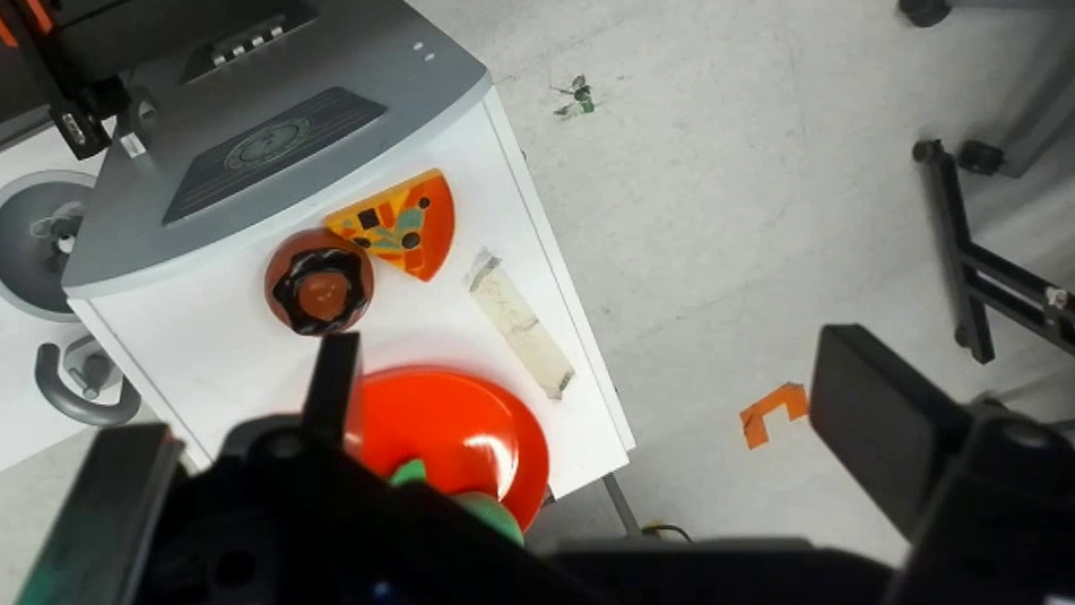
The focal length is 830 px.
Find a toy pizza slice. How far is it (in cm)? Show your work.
Position in the image: (395, 223)
Edges: (381, 192), (418, 277)
Span in the image = √((418 - 381)² + (277 - 192)²) = 93 px
True span ≈ 5.3 cm
Depth = focal length × true span / span in the image = 830 × 5.3 / 93 = 47.3 cm
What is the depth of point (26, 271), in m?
0.83
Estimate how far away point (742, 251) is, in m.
1.56
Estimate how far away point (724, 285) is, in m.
1.58
